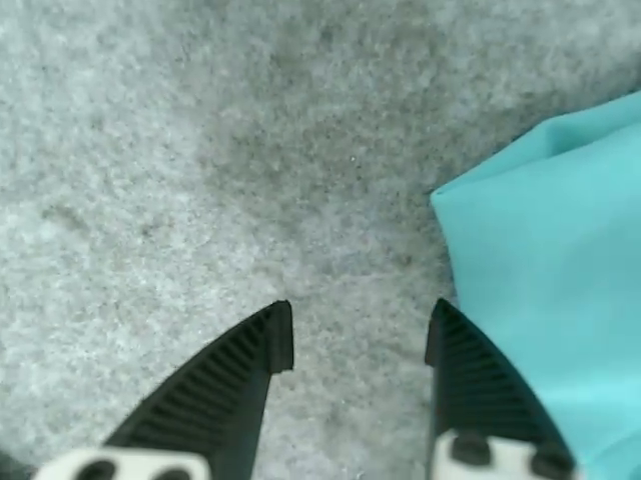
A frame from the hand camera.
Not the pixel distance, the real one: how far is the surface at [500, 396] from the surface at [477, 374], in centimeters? 0.8
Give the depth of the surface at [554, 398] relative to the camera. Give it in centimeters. 16.0
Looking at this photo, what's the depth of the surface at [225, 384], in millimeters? 97
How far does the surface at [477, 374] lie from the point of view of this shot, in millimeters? 97
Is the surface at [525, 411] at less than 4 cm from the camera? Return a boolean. False
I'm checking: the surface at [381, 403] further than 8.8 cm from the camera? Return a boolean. True
